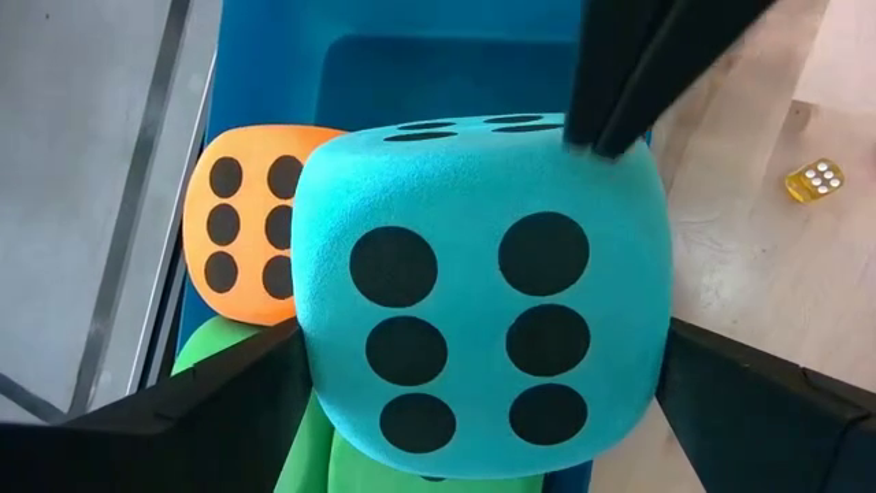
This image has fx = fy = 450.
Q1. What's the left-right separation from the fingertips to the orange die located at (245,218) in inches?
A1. 3.4 left

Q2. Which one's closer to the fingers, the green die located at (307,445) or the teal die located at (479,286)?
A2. teal die

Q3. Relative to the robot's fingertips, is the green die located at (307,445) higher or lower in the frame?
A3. lower

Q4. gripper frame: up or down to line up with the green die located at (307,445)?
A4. down

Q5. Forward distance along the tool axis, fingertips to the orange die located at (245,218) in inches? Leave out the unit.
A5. 2.8

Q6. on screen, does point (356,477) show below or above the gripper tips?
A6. below

